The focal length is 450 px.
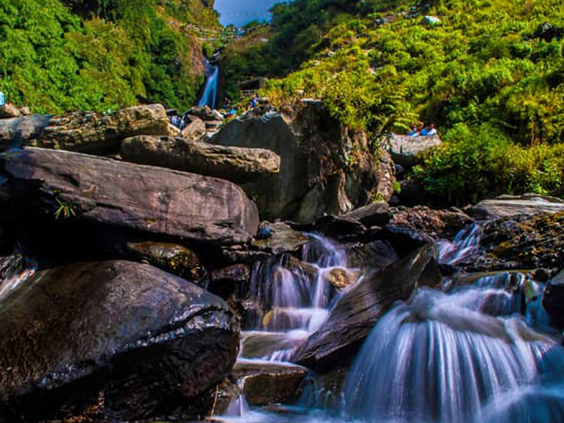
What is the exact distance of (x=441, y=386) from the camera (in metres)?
4.15

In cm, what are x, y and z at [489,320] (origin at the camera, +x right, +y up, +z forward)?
(225, -119, 504)

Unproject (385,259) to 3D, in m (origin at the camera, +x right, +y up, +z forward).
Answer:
(1.66, -0.77, 7.39)

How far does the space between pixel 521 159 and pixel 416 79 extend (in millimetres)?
10463

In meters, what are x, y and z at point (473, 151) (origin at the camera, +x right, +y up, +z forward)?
(4.97, 1.56, 12.02)

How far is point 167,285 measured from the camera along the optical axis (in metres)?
4.38

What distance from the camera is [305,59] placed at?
37624mm

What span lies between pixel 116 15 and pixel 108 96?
9.64m

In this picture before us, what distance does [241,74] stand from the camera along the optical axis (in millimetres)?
40711

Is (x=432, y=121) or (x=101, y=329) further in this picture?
(x=432, y=121)

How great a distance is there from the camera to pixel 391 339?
461 centimetres

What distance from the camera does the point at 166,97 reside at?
34706 millimetres

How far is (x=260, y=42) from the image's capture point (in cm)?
4839

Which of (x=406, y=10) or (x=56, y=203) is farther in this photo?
(x=406, y=10)

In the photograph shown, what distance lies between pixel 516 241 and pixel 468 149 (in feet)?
17.5

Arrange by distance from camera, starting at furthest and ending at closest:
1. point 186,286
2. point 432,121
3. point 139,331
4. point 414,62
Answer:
1. point 414,62
2. point 432,121
3. point 186,286
4. point 139,331

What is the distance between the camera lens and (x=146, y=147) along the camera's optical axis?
6.97 meters

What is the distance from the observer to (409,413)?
4.03m

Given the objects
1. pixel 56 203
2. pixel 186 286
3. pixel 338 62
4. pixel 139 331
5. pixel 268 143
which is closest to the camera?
pixel 139 331

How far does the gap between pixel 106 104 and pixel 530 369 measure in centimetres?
2499

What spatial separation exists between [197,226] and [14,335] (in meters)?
2.76

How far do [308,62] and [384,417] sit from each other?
31927 mm

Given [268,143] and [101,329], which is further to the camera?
[268,143]
